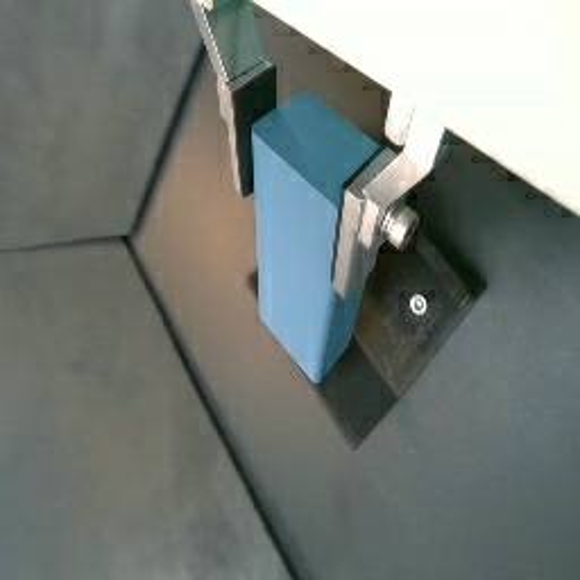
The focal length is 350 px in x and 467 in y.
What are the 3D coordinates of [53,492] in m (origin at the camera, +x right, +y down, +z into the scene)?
(-0.205, 0.136, 0.312)

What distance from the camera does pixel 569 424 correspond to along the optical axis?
0.622 ft

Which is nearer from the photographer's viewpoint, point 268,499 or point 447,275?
point 447,275

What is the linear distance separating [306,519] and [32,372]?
0.958 feet

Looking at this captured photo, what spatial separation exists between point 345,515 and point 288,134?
0.734 feet

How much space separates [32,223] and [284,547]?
37.9 cm

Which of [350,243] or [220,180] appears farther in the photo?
[220,180]

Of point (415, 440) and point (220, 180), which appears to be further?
point (220, 180)

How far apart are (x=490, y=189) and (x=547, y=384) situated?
0.088 metres

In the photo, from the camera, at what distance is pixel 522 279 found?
20.0 centimetres

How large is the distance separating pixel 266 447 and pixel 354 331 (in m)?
0.120

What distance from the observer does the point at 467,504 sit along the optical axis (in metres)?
0.219

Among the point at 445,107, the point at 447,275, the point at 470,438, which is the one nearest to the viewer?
the point at 445,107

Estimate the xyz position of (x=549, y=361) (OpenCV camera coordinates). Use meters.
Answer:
(0.147, 0.030, 0.194)

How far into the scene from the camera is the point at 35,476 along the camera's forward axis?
31.7 cm

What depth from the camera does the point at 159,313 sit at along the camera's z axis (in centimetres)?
37.9

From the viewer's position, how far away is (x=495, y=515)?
21.1 centimetres

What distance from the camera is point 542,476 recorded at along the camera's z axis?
0.197 metres

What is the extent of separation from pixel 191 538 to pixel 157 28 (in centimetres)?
34.2

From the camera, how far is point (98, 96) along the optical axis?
0.347m

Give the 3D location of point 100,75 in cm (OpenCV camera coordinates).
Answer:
(-17.7, -15.6, 34.0)

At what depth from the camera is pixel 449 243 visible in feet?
0.726

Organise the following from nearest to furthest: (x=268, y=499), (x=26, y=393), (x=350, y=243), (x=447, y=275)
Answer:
(x=350, y=243) → (x=447, y=275) → (x=268, y=499) → (x=26, y=393)
